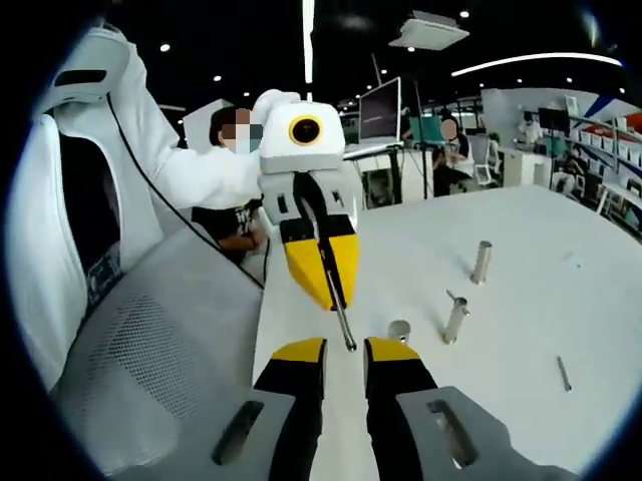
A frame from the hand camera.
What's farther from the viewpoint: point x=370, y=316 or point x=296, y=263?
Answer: Point x=370, y=316
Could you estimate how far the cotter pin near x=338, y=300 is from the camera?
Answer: About 12.6 cm
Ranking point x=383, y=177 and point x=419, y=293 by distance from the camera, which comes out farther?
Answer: Point x=383, y=177
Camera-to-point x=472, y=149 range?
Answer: About 202.8 cm
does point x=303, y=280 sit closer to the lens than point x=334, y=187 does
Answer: Yes
